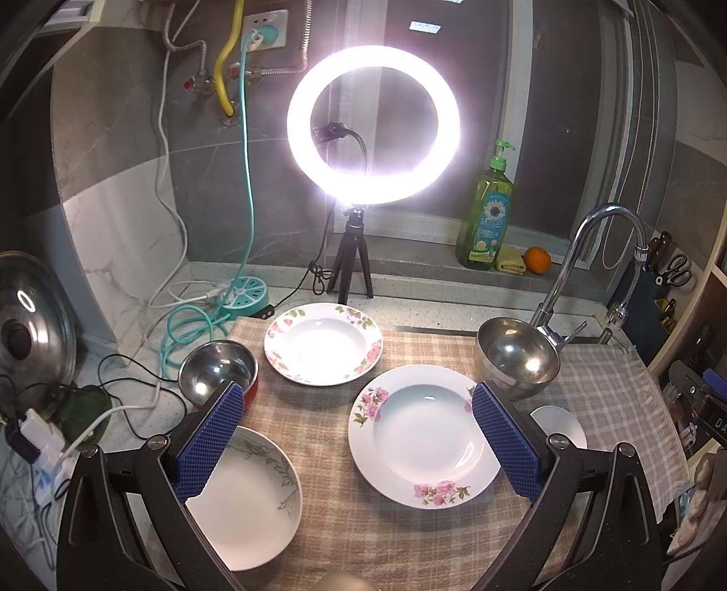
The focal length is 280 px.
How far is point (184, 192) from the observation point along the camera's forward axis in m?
0.499

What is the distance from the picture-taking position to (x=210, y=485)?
0.792ft

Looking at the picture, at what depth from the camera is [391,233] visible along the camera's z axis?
0.667m

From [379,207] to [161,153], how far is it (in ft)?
1.711

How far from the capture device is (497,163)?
17.95 inches

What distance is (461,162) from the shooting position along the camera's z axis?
1.874ft

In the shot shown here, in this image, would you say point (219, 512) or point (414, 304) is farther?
point (414, 304)

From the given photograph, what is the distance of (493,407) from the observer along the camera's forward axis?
0.303 ft

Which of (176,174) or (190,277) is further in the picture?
(190,277)

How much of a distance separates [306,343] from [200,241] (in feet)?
1.262

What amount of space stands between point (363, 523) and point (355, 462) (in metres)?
0.075

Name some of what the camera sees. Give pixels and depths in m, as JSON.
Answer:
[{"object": "leaf-patterned plate", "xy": [247, 500], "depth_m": 0.238}, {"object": "large floral plate", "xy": [425, 437], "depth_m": 0.322}]

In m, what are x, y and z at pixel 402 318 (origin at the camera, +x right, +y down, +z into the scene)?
(0.089, 0.036, 0.566)

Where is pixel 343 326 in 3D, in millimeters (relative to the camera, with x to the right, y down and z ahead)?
(-26, 42, 467)

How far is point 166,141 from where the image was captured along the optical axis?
40.8 cm

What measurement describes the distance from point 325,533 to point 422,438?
0.170 metres

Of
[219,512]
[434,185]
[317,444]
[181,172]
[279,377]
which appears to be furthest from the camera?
[434,185]

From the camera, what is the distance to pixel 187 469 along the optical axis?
0.062 metres
